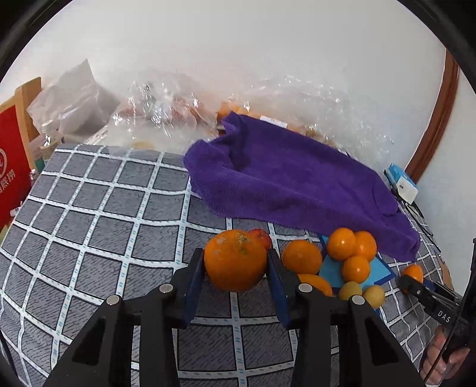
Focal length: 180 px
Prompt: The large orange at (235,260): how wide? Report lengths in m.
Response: roughly 0.036 m

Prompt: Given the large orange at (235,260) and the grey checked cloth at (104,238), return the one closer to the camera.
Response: the large orange

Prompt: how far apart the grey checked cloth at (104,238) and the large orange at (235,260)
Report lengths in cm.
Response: roughly 11.2 cm

